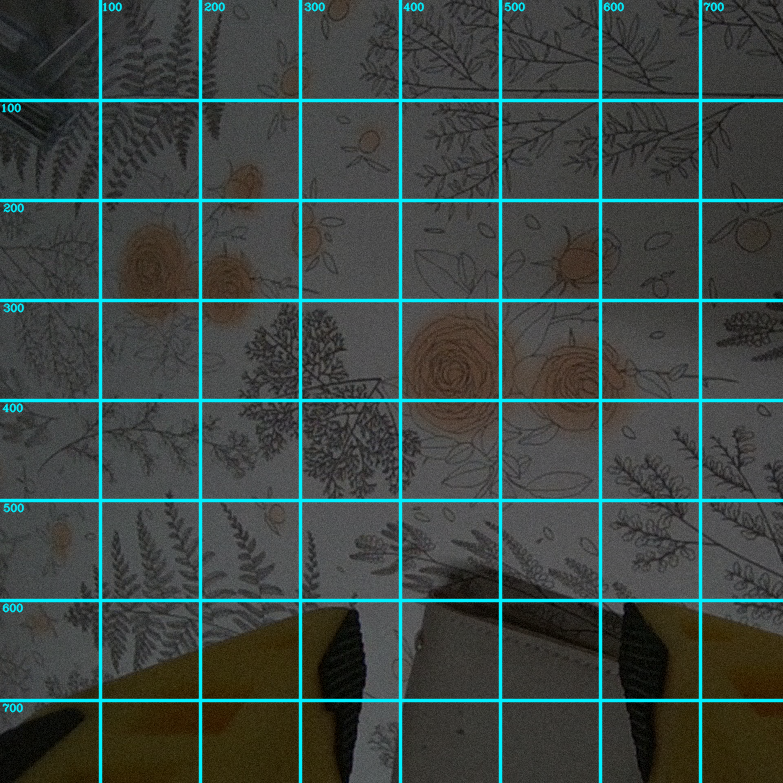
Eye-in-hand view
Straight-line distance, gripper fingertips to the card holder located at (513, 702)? 11.1 cm.
